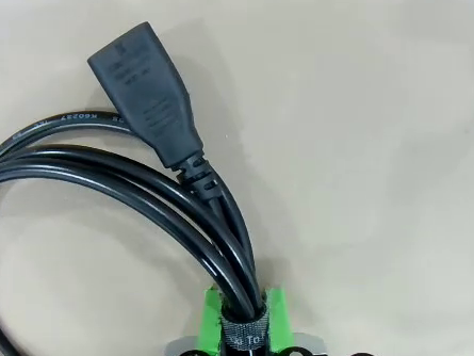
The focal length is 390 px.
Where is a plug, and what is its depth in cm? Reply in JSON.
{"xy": [134, 69], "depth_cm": 11.0}
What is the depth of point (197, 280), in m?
0.156
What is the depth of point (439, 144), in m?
0.149
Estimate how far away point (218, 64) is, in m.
0.133
